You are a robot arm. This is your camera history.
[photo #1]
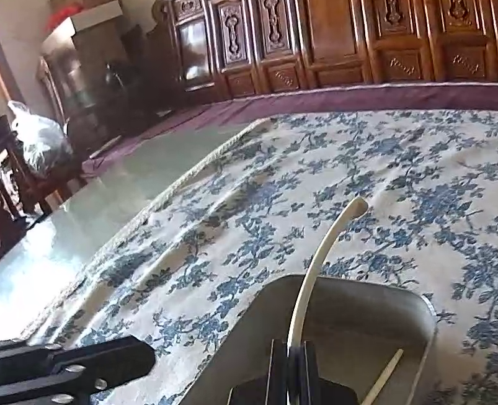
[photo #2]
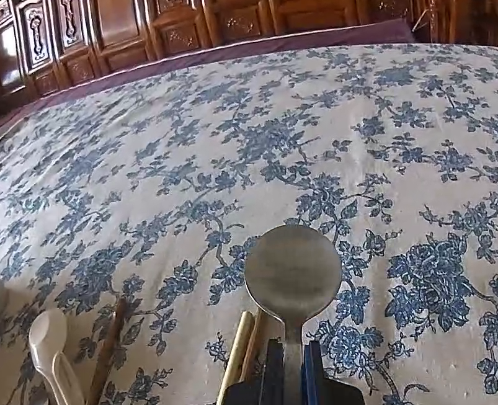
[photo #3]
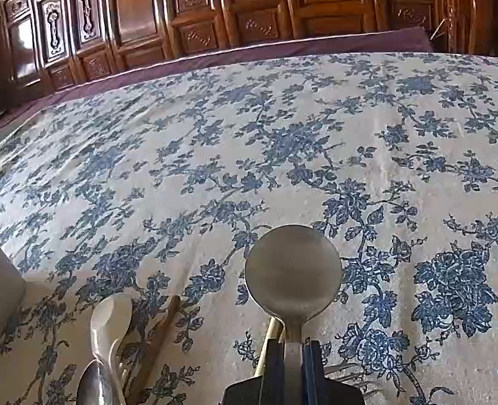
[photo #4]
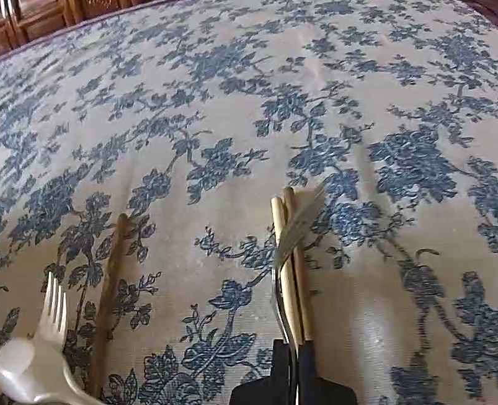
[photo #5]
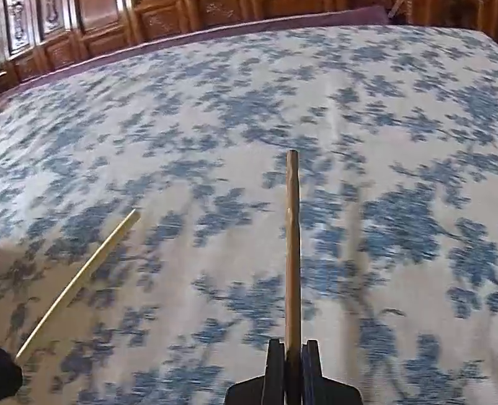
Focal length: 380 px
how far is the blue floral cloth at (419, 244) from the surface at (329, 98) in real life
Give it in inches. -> About 7.9 in.
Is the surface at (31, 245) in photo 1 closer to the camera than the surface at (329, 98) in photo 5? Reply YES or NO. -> NO.
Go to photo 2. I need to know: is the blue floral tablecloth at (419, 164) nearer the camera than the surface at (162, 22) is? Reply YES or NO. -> YES.
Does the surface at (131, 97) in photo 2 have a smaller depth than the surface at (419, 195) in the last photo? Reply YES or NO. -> NO.
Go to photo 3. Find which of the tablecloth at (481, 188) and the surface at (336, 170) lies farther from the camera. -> The surface at (336, 170).
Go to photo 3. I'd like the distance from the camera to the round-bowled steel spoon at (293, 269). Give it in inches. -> About 6.4 in.
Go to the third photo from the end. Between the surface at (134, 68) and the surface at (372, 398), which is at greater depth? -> The surface at (134, 68).
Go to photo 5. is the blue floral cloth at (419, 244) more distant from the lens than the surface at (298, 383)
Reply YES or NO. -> YES.
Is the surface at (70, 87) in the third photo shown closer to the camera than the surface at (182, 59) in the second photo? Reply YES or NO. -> NO.
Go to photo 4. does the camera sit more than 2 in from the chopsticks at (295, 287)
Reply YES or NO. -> YES.
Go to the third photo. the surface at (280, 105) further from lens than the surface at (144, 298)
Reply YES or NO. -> YES.
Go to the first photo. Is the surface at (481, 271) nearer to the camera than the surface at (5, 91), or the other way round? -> The surface at (481, 271).
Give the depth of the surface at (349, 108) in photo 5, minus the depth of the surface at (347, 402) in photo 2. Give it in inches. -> 9.8 in.
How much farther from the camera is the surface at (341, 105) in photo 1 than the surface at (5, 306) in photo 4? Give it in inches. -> 36.2 in.
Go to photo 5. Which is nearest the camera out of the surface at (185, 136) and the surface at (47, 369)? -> The surface at (47, 369).
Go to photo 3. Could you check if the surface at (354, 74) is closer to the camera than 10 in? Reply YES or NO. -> NO.
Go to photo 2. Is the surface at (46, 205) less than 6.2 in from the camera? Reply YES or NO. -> NO.
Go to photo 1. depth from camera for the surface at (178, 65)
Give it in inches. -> About 72.7 in.
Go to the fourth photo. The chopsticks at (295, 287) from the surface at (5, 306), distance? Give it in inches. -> About 6.4 in.
